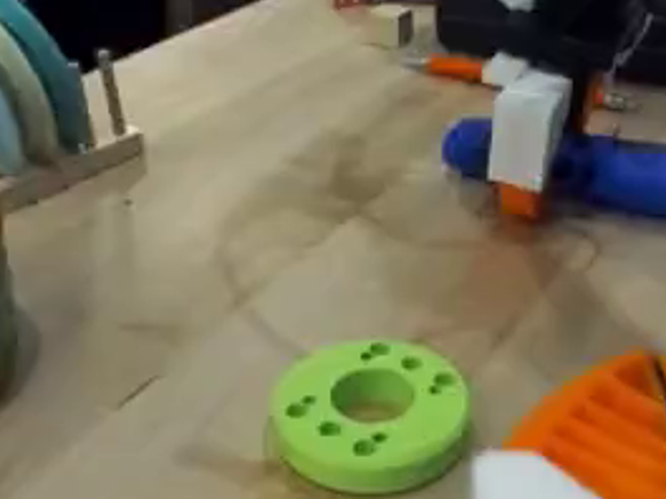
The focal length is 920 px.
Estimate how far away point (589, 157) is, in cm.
58.3
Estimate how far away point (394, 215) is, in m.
0.589
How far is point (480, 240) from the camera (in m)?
0.566
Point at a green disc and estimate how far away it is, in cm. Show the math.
Position in the image: (372, 399)
Edges: (271, 417), (467, 417)
Apparent span = 467 - 271 = 196 px
Physical span ≈ 8.6 cm
Distance from the camera = focal length * physical span / apparent span = 920 * 8.6 / 196 = 40.4 cm
